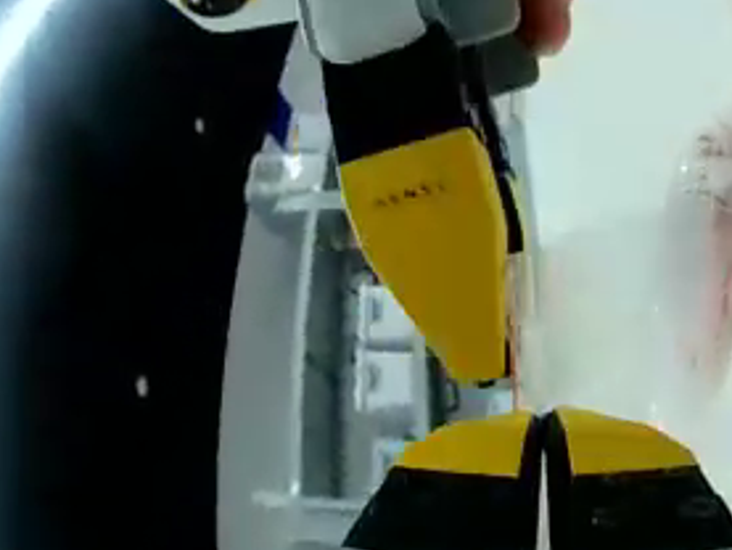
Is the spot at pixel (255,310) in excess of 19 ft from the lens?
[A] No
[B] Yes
[A]
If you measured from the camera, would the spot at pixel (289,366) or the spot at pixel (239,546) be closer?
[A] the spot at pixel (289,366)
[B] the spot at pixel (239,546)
[B]
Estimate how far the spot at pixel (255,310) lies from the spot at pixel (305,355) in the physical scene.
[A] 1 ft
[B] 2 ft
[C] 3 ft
[C]
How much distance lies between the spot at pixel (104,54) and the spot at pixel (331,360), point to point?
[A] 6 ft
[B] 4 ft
[A]
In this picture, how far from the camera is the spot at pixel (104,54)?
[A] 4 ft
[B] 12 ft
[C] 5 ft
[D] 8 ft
[D]
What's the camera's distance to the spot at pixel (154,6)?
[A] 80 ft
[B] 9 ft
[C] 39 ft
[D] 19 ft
[B]
